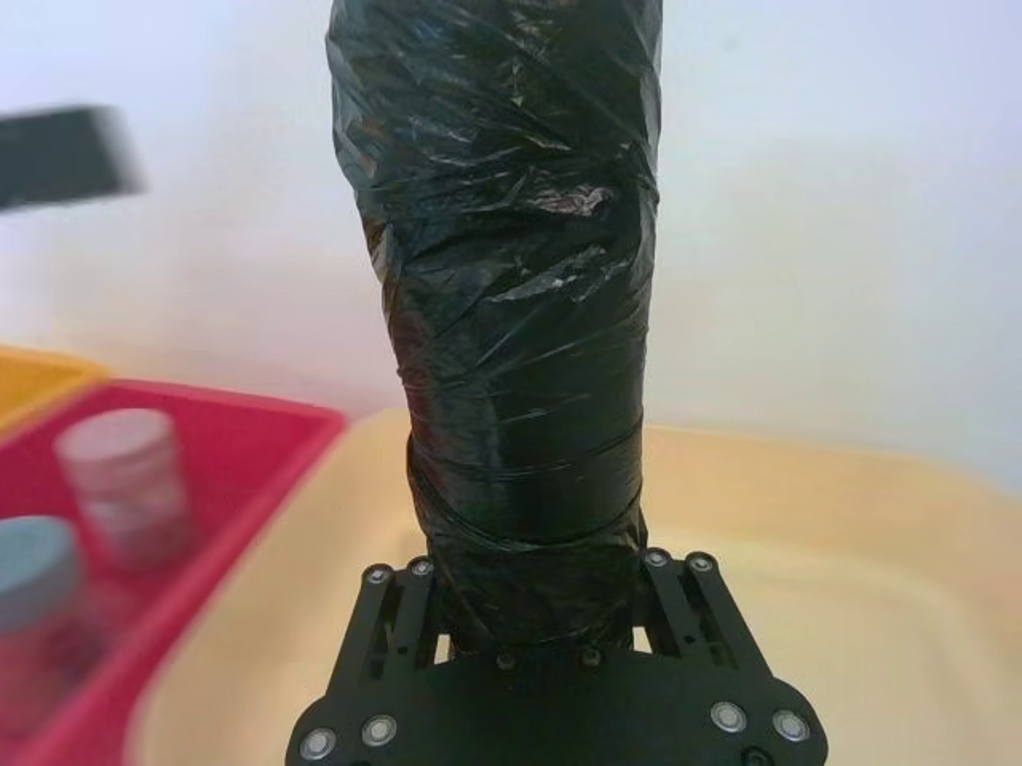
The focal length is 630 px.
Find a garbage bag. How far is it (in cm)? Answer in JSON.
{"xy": [499, 120], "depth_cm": 8.9}
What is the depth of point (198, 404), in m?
0.394
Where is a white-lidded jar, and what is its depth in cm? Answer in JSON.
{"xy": [118, 455], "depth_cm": 31.5}
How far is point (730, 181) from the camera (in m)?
0.341
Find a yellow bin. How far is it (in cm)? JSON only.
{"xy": [37, 379], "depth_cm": 43.7}
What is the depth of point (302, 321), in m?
0.440
